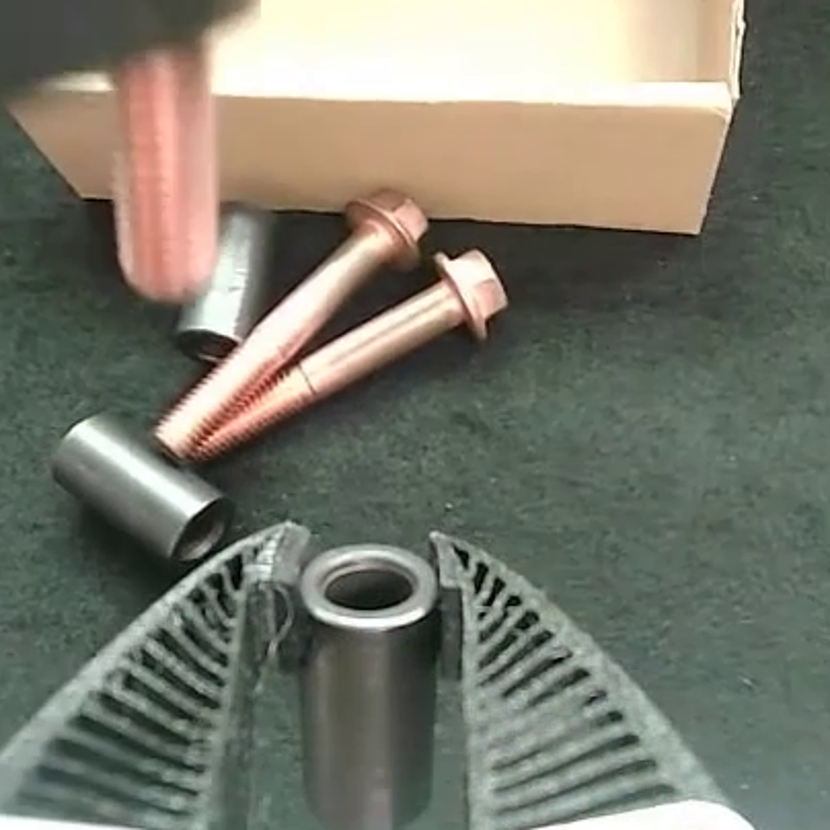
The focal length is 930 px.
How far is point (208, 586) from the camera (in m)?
0.115
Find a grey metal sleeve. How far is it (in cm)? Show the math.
Position in the image: (366, 592)
Edges: (300, 691), (434, 691)
Size in pixels = 434 − 300 = 134 px
Real size ≈ 1.7 cm
Distance = focal length × real size / size in pixels = 930 × 1.7 / 134 = 11.8 cm
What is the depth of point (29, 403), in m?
0.236
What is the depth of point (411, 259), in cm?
22.5
